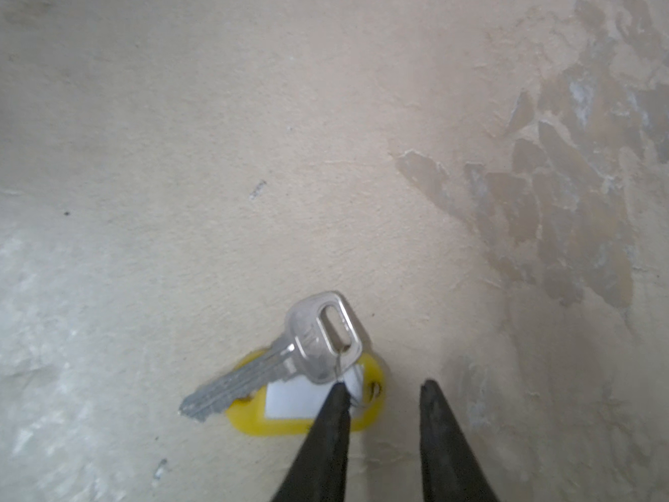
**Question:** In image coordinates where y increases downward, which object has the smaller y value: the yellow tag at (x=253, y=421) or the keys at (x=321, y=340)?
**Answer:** the keys

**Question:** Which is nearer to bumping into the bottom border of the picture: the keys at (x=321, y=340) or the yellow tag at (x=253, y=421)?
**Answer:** the yellow tag

